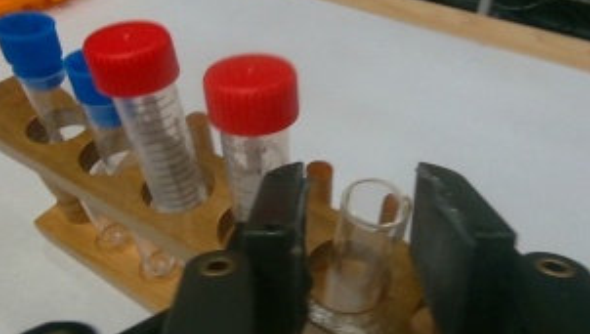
From where this photo was taken, how far away is the wooden rack at x=2, y=110 in centimeters?

16.5

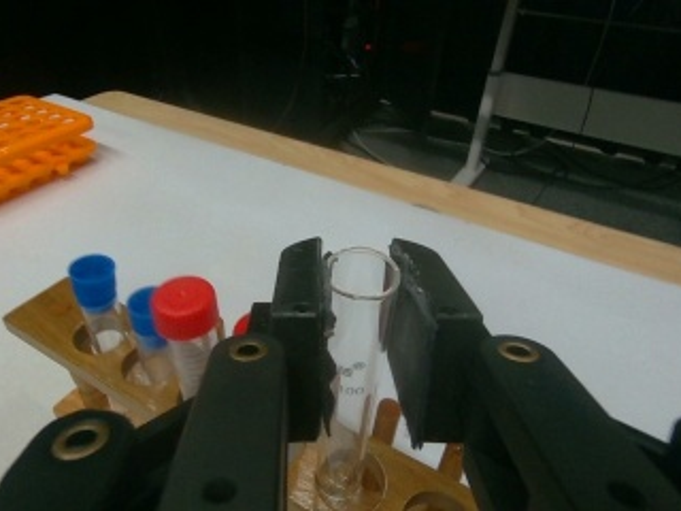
From where this photo was taken, how far away is the surface at x=633, y=182 in centimeters?

184.4

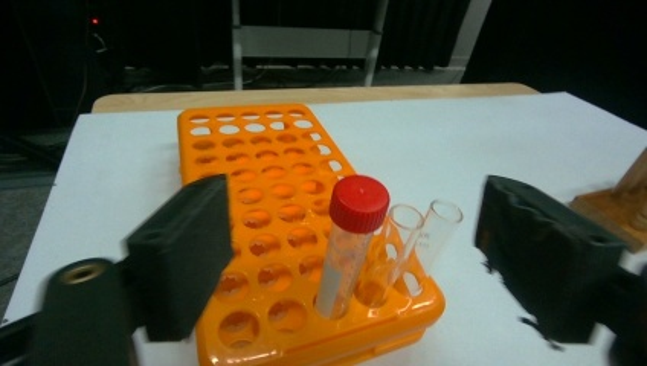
From where this photo was taken, how far away is the red-capped tube at x=351, y=244 in centimeters?

12.5

